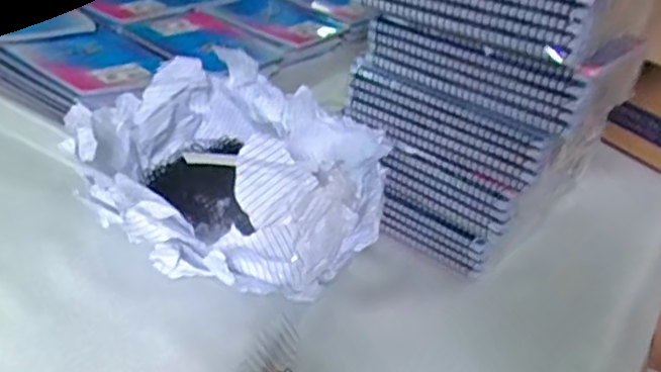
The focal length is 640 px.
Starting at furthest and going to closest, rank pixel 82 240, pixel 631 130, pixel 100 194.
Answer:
pixel 631 130 → pixel 82 240 → pixel 100 194

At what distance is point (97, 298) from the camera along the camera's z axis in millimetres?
532

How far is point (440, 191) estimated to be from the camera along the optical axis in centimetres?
57.9

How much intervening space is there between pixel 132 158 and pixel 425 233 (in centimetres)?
30.0

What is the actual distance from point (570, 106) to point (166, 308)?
1.168ft

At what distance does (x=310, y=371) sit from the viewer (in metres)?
0.48

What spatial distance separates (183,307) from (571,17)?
37.1cm

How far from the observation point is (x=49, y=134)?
2.343 ft

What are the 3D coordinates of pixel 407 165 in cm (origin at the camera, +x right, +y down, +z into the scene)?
(7.2, -1.9, 59.5)

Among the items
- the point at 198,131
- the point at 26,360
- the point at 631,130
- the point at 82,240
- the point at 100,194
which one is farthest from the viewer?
the point at 631,130

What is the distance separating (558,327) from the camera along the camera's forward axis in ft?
1.91

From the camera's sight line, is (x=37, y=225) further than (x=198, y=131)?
No

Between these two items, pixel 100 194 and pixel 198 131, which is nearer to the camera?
pixel 100 194

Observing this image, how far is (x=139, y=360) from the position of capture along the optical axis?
477 millimetres

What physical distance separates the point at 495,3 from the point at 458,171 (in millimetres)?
150

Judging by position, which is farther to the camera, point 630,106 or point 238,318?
point 630,106

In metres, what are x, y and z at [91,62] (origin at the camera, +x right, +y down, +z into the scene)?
(-0.311, -0.161, 0.828)

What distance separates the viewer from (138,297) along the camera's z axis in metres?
0.53

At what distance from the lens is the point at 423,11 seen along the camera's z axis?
0.52 metres

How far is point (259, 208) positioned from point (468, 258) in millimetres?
212

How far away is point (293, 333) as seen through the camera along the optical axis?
497 mm

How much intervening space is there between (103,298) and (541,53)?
400mm

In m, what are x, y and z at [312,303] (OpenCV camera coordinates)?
(-0.014, 0.096, 0.521)
